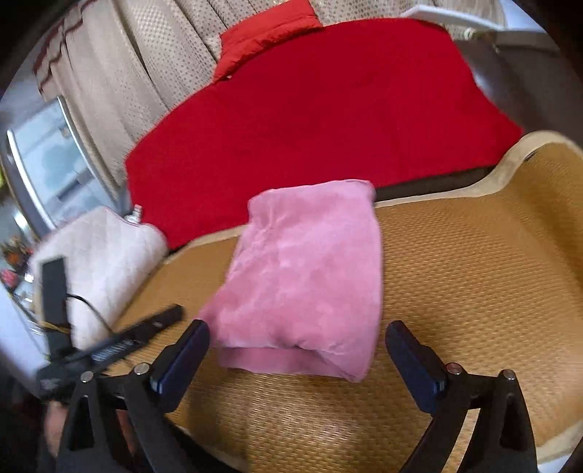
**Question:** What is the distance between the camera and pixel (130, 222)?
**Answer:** Estimated at 0.724m.

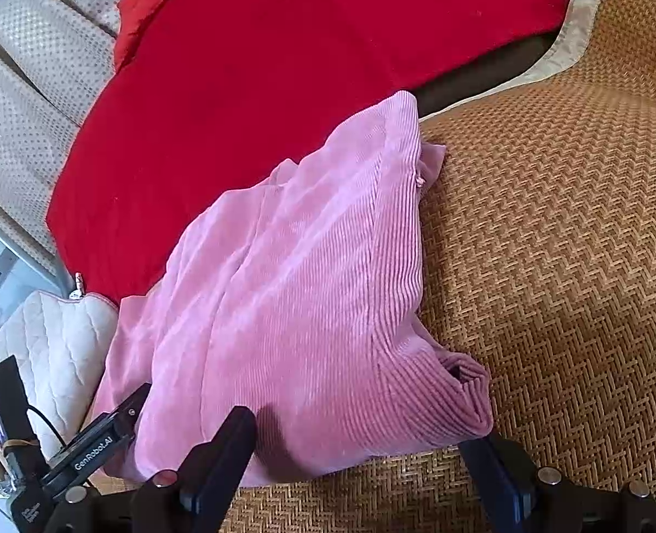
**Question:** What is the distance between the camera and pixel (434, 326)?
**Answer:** Estimated at 0.190m.

